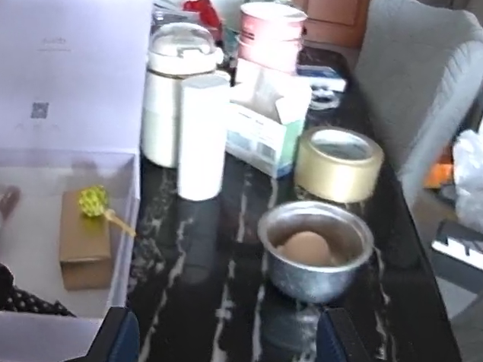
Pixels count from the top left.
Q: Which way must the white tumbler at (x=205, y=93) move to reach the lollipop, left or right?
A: left
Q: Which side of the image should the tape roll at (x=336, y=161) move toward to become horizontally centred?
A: left
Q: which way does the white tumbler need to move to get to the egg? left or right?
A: right
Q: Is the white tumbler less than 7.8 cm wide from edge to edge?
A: yes
